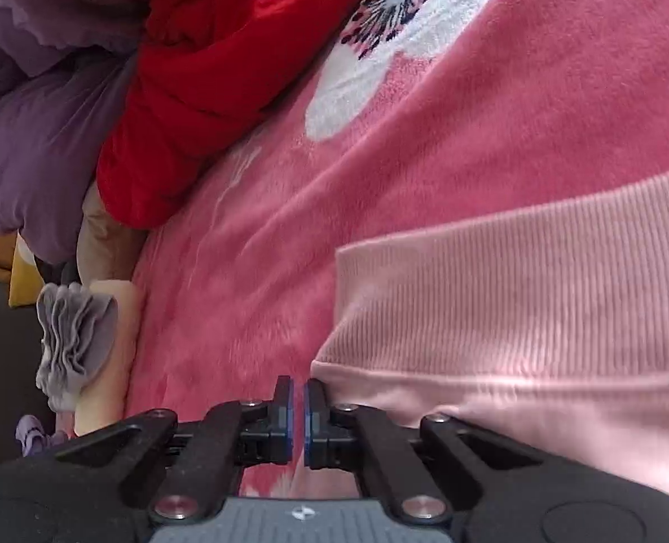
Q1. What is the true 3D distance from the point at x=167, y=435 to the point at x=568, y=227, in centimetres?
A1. Approximately 10.3 centimetres

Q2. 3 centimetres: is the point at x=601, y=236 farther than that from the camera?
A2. Yep

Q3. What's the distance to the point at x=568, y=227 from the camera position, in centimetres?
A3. Approximately 9.1 centimetres

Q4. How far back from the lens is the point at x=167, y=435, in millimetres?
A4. Approximately 78 millimetres

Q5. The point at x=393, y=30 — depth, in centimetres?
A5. Approximately 21.4 centimetres

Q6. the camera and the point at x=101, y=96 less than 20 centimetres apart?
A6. Nope

